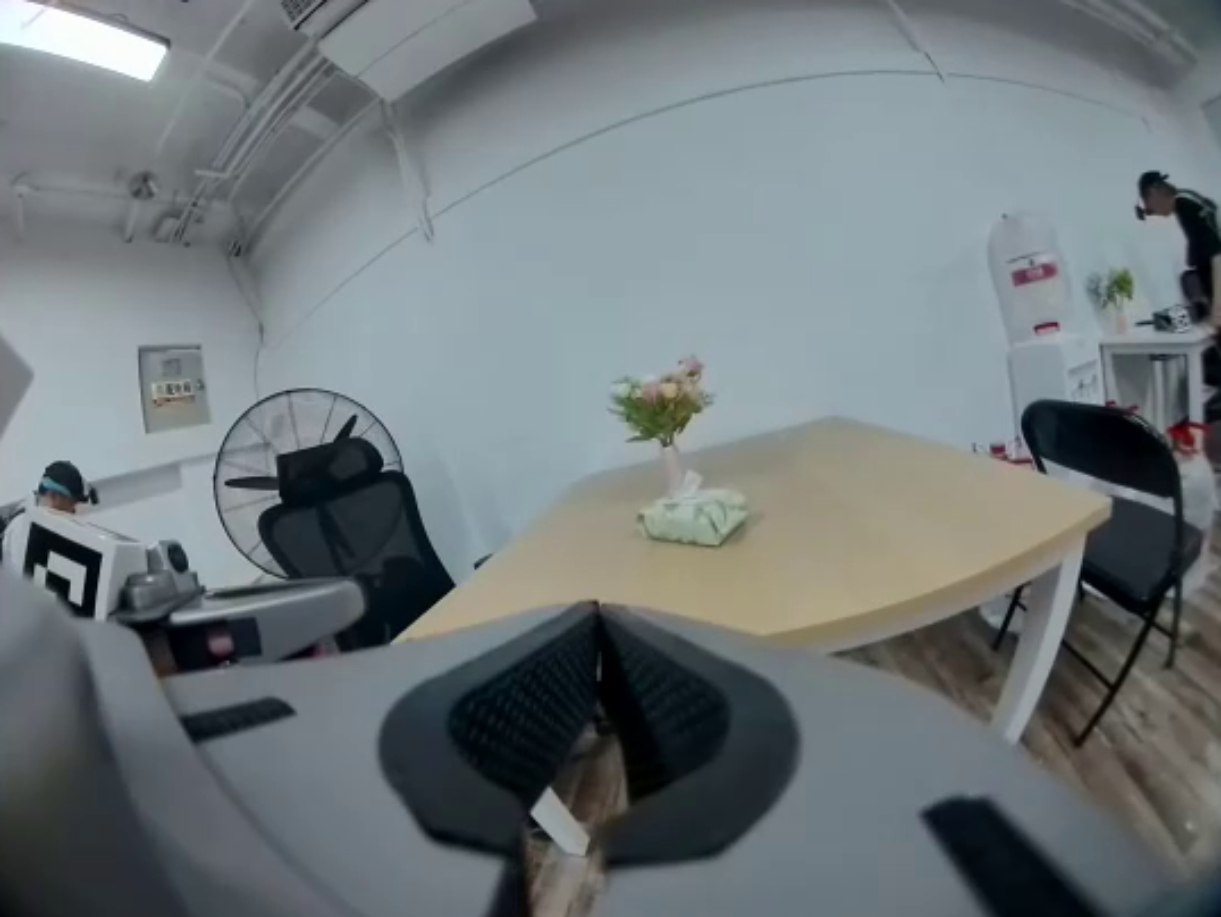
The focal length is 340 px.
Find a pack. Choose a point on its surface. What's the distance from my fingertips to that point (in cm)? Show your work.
Where the fingertips would meet: pixel (591, 601), depth ≈ 10.7 cm
Pack: pixel (695, 518), depth ≈ 50.9 cm
Forward = object depth - fingertip depth = 50.9 - 10.7 = 40.2 cm
Right of the fingertips ≈ 13.4 cm
Down from the fingertips ≈ 6.7 cm
Straight-line distance = √(forward² + right² + down²) = √(40.2² + 13.4² + 6.7²) = 42.9 cm
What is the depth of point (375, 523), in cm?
96.3
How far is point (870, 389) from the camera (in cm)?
110.2
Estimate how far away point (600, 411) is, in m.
1.342
